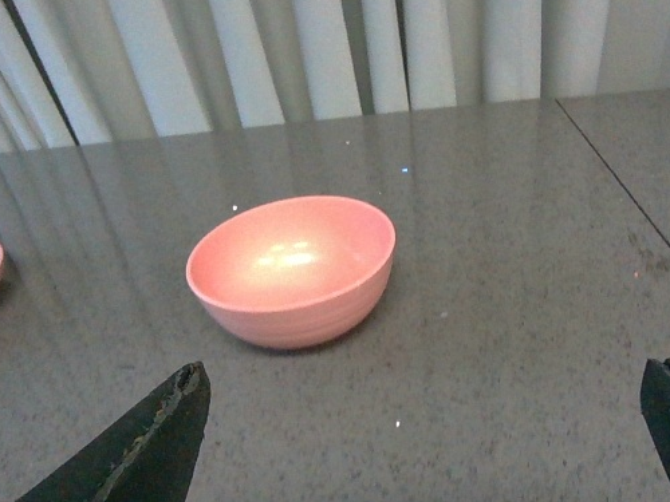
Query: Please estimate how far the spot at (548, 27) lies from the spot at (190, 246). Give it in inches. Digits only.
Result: 20.4
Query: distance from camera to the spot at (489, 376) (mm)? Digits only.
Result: 297
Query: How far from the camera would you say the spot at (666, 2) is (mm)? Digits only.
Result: 628
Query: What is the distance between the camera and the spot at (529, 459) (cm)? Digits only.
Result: 24.9
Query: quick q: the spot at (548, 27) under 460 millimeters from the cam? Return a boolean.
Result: False
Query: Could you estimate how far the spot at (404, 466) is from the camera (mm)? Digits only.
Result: 258
